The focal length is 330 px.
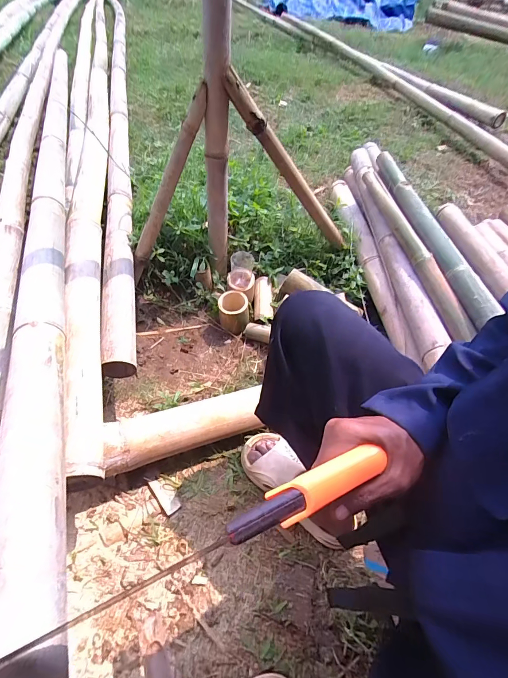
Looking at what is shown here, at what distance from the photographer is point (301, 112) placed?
1675mm

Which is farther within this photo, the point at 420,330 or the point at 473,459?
the point at 420,330

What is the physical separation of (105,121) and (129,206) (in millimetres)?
564

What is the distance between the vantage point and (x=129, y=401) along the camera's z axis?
0.782 meters

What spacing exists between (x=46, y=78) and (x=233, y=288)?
1674 millimetres

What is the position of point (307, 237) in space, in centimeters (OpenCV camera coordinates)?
(16.8, -32.2, 105.6)

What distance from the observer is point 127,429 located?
0.624 meters

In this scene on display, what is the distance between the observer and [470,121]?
150.3cm

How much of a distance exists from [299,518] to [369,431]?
0.316ft

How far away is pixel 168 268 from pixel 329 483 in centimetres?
85.7

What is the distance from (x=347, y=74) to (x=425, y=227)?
5.241 feet

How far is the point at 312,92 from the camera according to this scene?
179.2 centimetres

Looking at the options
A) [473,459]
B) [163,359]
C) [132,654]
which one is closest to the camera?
[473,459]

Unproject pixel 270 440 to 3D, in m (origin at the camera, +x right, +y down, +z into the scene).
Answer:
(0.037, 0.221, 0.731)

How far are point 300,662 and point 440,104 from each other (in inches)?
87.10

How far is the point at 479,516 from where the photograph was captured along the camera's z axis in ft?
0.847

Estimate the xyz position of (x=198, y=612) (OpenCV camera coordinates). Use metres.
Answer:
(-0.091, 0.448, 0.548)

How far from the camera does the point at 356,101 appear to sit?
1.735m

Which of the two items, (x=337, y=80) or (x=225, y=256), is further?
(x=337, y=80)

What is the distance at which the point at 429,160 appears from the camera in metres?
1.481

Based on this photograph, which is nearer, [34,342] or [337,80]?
[34,342]

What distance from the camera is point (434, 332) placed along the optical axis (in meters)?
0.758

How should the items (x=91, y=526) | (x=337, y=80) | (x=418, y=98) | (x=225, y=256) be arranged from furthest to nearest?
(x=337, y=80) > (x=418, y=98) > (x=225, y=256) > (x=91, y=526)
